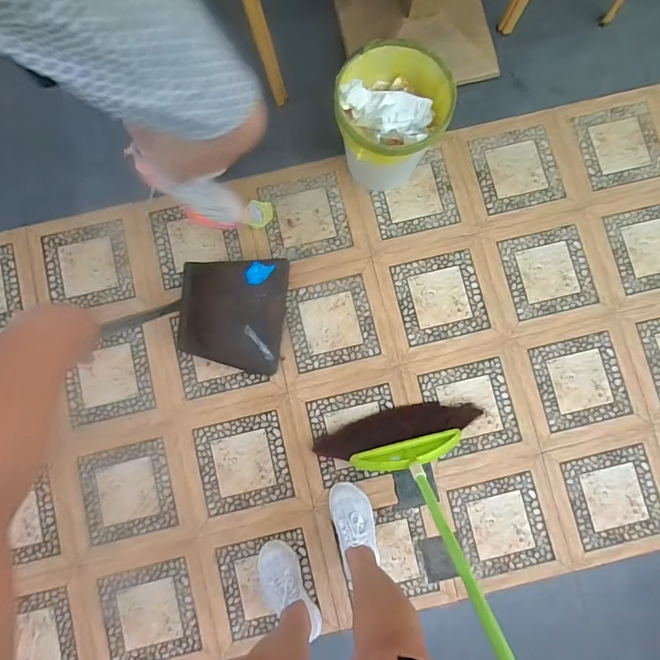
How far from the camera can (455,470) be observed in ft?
3.532

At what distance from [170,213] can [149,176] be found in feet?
0.333

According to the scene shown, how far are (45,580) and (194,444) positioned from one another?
489 millimetres

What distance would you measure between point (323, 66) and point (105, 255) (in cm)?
81.5

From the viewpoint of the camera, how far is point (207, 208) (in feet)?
3.131

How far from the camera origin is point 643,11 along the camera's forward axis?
1209mm

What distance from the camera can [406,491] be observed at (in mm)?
1069

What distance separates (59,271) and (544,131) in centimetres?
135.5

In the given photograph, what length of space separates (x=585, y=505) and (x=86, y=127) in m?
1.607

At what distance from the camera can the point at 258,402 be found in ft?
3.591

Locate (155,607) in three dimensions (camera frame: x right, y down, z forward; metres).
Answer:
(-0.423, 0.673, 1.038)

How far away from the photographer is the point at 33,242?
1.134m

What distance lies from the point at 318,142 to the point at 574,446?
1122 mm

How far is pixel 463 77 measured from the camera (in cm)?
114.1

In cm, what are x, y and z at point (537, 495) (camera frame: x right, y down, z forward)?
(51.5, 41.1, 106.3)

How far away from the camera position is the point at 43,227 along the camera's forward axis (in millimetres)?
1135

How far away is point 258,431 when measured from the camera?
1.090m

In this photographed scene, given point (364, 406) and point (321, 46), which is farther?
point (321, 46)

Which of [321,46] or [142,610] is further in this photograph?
[321,46]

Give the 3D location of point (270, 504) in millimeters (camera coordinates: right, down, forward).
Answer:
(-148, 436, 1069)
